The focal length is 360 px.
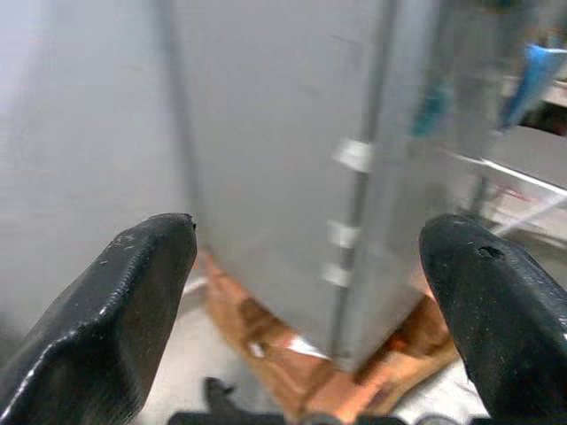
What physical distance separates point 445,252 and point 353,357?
2.003 feet

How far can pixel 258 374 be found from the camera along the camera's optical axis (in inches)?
33.35

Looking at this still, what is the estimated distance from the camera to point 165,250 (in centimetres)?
7.8

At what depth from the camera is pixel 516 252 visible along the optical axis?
7.5cm

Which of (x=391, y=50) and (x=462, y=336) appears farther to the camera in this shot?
(x=391, y=50)

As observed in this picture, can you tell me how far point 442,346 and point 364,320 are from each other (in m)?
0.47

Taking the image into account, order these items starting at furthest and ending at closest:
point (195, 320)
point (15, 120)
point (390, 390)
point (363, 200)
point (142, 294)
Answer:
1. point (195, 320)
2. point (390, 390)
3. point (15, 120)
4. point (363, 200)
5. point (142, 294)

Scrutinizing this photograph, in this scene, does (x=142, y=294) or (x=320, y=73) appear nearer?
(x=142, y=294)

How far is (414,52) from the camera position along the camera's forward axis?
33.5cm

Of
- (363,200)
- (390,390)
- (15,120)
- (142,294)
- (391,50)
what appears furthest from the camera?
(390,390)

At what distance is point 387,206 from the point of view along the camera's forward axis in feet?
1.41

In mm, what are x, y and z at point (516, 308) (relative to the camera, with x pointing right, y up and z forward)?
(41, -17, 64)

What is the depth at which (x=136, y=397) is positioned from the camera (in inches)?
2.76

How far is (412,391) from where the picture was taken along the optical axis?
862mm

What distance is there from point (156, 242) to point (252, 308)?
2.592ft

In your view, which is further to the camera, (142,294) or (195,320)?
(195,320)

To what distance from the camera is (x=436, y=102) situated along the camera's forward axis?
384 millimetres

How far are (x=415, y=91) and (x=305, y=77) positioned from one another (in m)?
0.14

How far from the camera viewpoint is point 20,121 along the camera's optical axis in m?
0.57

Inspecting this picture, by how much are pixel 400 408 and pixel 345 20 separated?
82.7 centimetres

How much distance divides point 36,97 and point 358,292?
58.7 cm

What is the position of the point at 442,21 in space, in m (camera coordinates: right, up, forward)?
(0.138, 0.168, 0.316)

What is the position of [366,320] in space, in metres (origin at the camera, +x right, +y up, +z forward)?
(0.127, -0.171, 0.572)
